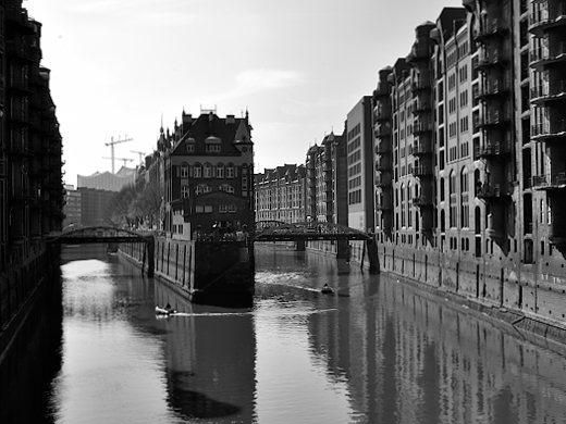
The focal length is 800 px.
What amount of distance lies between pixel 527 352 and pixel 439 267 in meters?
30.7

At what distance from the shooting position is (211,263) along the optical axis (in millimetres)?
72974

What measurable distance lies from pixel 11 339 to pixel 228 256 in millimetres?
27886

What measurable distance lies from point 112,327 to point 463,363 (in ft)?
86.5

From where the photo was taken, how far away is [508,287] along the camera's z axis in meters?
56.4

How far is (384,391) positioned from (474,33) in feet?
149

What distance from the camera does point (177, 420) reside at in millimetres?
30594

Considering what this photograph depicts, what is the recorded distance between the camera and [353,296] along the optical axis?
77.2 m

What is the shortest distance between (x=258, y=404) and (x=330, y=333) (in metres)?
20.4

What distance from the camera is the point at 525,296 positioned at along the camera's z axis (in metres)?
52.2

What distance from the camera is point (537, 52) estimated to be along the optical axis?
55074 mm

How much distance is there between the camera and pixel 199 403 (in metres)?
33.6

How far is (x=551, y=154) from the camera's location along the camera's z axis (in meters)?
52.9

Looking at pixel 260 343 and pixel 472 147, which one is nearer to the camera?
pixel 260 343

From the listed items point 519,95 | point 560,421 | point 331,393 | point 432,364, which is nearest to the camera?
point 560,421

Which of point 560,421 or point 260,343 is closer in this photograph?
point 560,421

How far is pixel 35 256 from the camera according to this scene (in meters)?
78.3

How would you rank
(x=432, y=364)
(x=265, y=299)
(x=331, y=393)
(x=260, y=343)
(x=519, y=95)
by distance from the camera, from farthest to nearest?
(x=265, y=299) > (x=519, y=95) > (x=260, y=343) > (x=432, y=364) > (x=331, y=393)

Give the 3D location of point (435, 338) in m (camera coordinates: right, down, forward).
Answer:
(9.61, 7.96, 50.43)

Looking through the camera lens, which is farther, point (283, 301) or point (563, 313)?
point (283, 301)

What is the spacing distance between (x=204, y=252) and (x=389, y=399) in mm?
41053

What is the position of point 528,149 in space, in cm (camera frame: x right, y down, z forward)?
(1900, -484, 6201)

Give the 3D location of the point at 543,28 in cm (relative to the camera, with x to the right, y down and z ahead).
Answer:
(1720, -1209, 5279)
